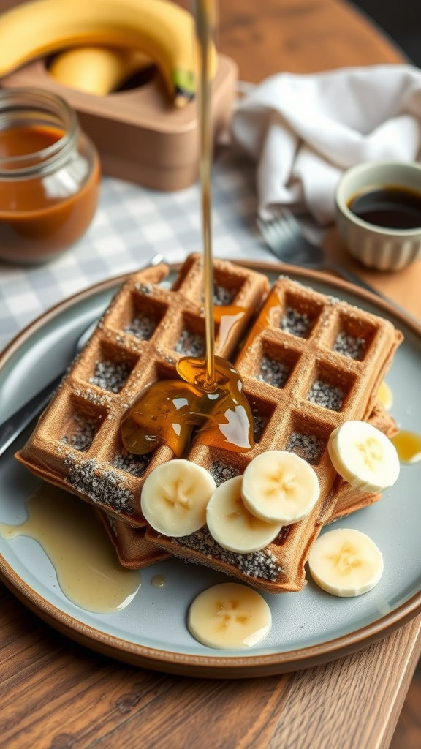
Estimate the distance from the camera to the banana slice at (229,617). Report lengths in centimetres. Format: JSON
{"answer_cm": 45.8}
please estimate depth for the fork at (301,248)
Report lengths in centimetres. Format: JSON
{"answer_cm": 61.9}
What's the distance from my viewpoint to pixel (4,550) in centimetres? Format: JSON
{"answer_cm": 47.5}
